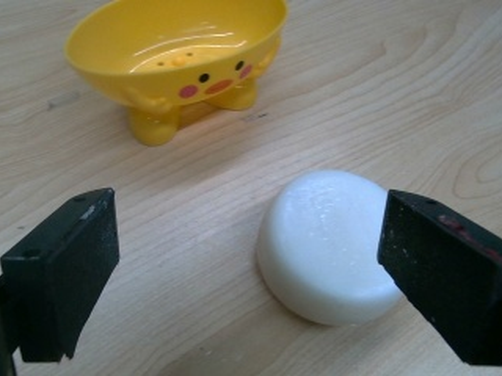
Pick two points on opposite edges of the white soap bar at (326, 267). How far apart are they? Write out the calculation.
Physical size ≈ 6.6 cm
Endpoints: (312, 171), (336, 326)
Apparent size = √((336 - 312)² + (326 - 171)²) = 157 px
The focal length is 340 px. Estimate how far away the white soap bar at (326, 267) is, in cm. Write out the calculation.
Distance from the camera = focal length × physical size / apparent size = 340 × 6.6 / 157 = 14.3 cm
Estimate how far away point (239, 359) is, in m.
0.143
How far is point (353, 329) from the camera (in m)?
0.152
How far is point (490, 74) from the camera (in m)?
0.261
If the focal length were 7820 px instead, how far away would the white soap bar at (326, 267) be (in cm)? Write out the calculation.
Distance from the camera = focal length × physical size / apparent size = 7820 × 6.6 / 157 = 328.7 cm
